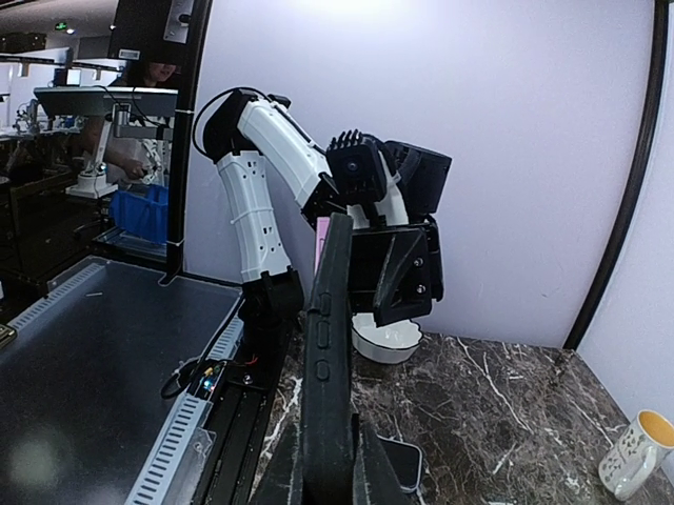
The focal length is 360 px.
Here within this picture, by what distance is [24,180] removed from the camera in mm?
2702

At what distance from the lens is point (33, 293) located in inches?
21.60

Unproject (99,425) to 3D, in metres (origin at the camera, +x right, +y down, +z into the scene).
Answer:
(-0.289, 0.219, 0.359)

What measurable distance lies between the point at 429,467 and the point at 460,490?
2.17 inches

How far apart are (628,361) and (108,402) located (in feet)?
3.21

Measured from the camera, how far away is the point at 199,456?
14.45 inches

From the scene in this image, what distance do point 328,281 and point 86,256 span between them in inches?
33.70

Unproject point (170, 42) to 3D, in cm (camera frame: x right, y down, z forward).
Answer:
(-36.3, -48.7, 68.2)

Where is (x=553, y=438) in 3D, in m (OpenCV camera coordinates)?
(0.379, 0.310, 0.467)

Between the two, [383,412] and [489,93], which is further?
[489,93]

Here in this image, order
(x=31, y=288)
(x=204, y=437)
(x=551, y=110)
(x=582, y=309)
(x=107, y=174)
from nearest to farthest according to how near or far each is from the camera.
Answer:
1. (x=204, y=437)
2. (x=31, y=288)
3. (x=551, y=110)
4. (x=582, y=309)
5. (x=107, y=174)

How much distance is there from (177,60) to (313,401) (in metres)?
0.87

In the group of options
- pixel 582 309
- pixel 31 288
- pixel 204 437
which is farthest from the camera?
pixel 582 309

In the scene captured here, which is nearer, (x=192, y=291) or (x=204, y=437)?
(x=204, y=437)

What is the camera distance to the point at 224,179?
529 millimetres

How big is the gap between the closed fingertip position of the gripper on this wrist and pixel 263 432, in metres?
0.39

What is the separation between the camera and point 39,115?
8.544ft

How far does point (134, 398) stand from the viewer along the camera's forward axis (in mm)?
421

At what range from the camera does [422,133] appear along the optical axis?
0.66 meters

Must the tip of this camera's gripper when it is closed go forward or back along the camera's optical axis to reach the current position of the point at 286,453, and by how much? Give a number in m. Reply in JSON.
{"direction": "back", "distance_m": 0.021}

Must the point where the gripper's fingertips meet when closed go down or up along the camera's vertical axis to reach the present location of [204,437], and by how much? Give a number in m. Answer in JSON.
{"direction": "down", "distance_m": 0.179}

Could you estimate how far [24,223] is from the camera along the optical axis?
7.954 ft

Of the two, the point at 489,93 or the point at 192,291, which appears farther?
the point at 192,291

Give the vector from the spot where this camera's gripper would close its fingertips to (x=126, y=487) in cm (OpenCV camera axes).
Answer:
(-22.1, 20.6, 20.3)

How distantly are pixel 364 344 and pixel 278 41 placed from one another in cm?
58.5

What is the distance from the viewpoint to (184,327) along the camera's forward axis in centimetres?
60.0

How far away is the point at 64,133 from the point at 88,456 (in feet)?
13.77
